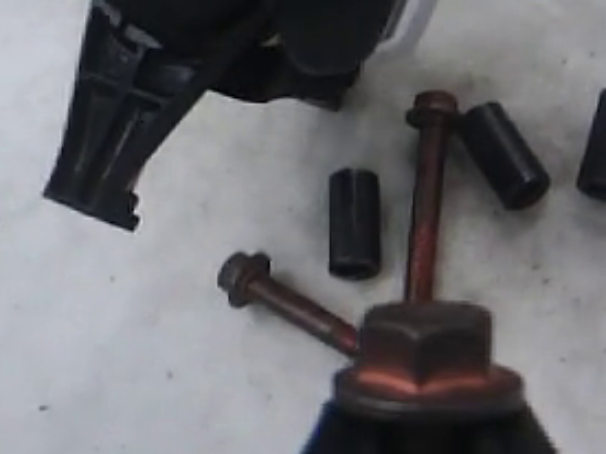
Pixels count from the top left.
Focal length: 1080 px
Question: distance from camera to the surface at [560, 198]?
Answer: 0.347m

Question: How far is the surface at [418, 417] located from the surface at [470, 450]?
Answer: 0.007m

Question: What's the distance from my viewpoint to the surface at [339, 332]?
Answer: 0.350m

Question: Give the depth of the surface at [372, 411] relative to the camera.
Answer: 0.106m

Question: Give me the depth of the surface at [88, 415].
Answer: 0.383m

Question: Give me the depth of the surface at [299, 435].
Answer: 0.352m

